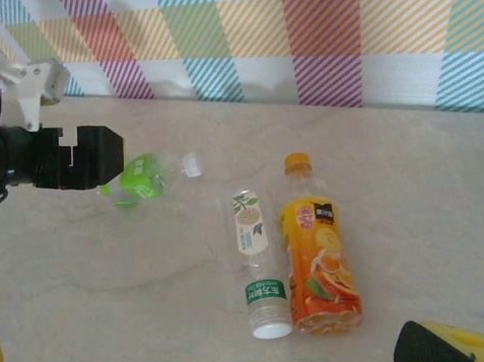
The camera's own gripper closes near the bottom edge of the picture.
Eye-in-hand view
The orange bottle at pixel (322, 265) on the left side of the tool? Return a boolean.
false
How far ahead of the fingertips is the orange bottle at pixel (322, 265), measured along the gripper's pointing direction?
about 236 mm
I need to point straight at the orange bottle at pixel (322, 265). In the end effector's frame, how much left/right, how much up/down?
right 118 mm, down 150 mm
